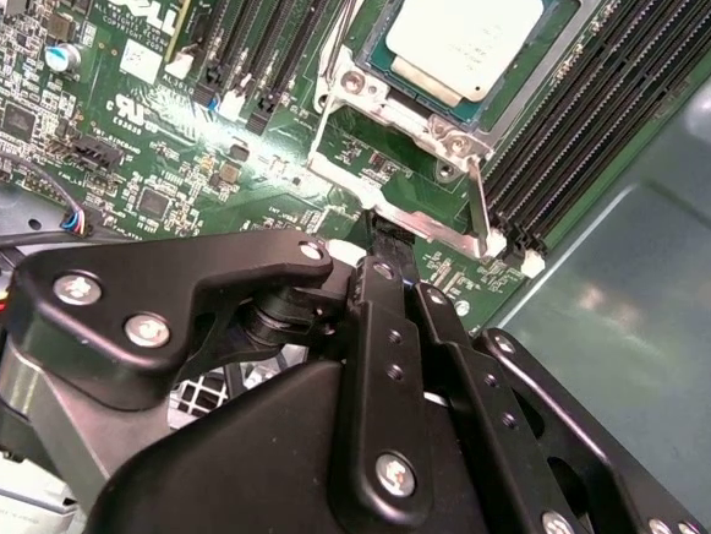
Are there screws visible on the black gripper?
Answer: Yes, several silver screws are visible on the black gripper.
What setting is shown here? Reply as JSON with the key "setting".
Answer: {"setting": "inside an open computer case with a circuit board"}
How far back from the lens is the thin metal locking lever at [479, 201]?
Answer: The depth is 194 millimetres.
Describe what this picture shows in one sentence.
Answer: A black robotic gripper reaches over a green computer motherboard, with its tip near the metal frame around a processor.
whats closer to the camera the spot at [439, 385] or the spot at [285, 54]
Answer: The spot at [439, 385] is nearer.
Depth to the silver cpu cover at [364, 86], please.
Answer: That's 176 millimetres.
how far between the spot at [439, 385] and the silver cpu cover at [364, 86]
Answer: The distance is about 118 millimetres.
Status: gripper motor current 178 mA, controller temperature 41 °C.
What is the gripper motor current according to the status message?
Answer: The gripper motor current is 178 mA.
